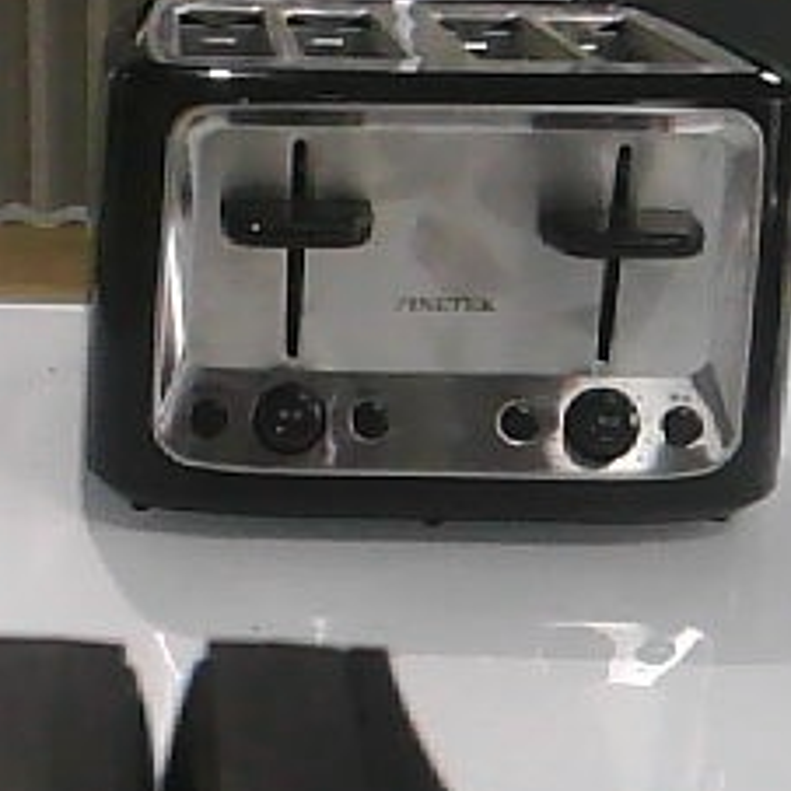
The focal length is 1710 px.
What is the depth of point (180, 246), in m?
0.621
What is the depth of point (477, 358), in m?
0.635
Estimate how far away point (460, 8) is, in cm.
78.7
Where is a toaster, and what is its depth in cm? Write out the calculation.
Pixel: (439, 260)
Endpoints: (96, 246), (789, 272)
Span in the image = sqrt((789 - 96)^2 + (272 - 246)^2) = 693 px
Real span: about 25.1 cm
Depth = focal length * real span / span in the image = 1710 * 25.1 / 693 = 61.9 cm
